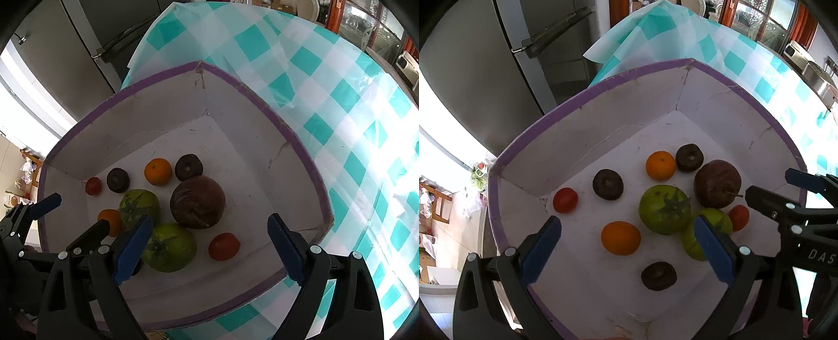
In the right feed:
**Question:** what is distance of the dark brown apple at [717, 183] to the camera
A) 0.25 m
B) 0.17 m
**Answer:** B

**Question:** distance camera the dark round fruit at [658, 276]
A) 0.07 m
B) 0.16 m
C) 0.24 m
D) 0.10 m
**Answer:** B

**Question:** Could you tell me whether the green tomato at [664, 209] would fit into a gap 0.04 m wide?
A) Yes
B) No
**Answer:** B

